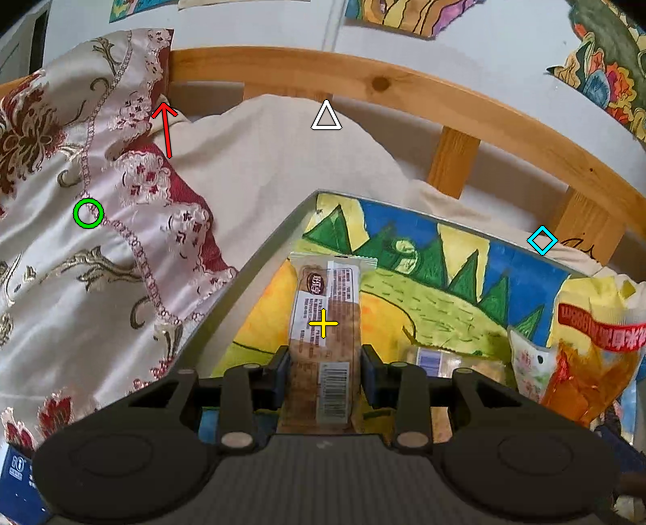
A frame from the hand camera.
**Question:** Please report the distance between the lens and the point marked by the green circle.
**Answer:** roughly 0.178 m

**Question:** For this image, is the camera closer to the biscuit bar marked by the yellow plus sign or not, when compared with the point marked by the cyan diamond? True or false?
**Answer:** true

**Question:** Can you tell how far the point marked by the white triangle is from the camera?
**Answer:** roughly 0.283 m

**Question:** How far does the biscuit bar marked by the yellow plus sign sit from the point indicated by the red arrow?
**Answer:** roughly 0.375 m

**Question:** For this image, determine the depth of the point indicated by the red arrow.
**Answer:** roughly 0.313 m

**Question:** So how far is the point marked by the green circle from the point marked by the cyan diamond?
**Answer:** roughly 0.453 m

